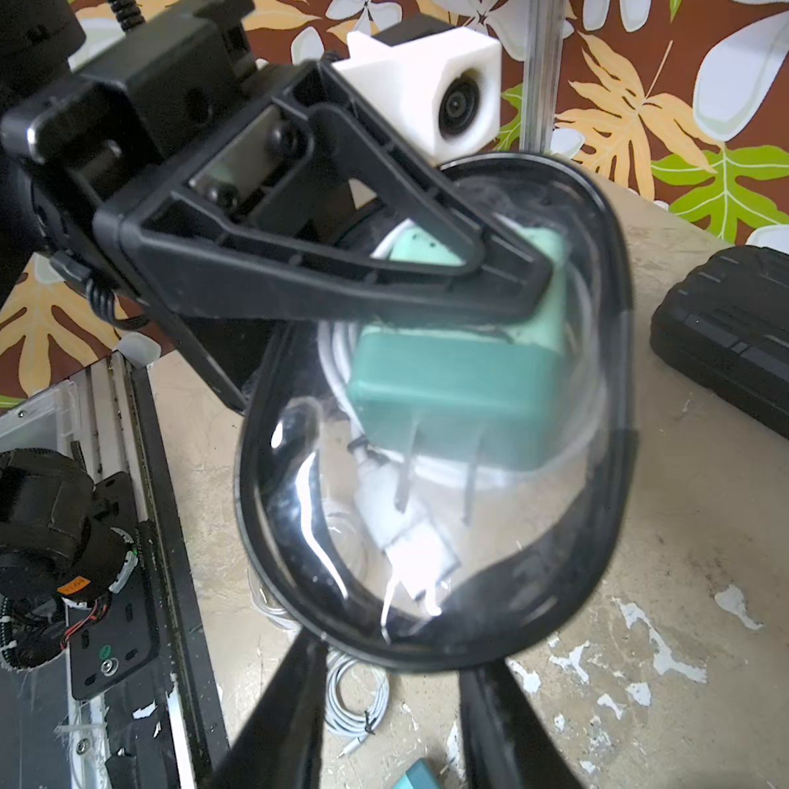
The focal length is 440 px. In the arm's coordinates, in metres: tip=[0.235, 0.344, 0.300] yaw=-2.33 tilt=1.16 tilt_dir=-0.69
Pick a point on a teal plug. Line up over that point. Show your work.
Teal plug: pixel (450, 397)
Going straight down, the gripper lands at: (391, 645)
Error right in the picture: about 0.017 m
Error up in the picture: about 0.030 m
Picture right, in the arm's axes = (cos(yaw), sin(yaw)) = (cos(-2.33), sin(-2.33)) = (-0.688, -0.725)
Picture up, in the arm's axes = (-sin(yaw), cos(yaw)) = (0.725, -0.688)
Move = error right * picture right + error up * picture up = 0.017 * (-0.688, -0.725) + 0.030 * (0.725, -0.688) = (0.010, -0.033) m
Goal = tip + move = (0.235, 0.344) + (0.010, -0.033) = (0.245, 0.311) m
Distance to move = sqrt(0.010^2 + (-0.033)^2) = 0.034 m
Lined up already (within 0.02 m)? 0.034 >= 0.02, so no
